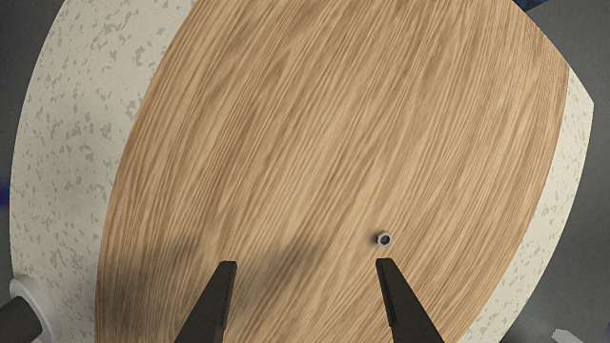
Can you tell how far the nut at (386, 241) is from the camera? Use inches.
6.2 inches.
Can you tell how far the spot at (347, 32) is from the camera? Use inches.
5.7 inches.
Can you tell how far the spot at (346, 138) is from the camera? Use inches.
5.9 inches.
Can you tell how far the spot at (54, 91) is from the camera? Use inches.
5.4 inches.
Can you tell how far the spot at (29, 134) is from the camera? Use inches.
5.4 inches.
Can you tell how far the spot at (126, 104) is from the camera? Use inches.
5.6 inches.
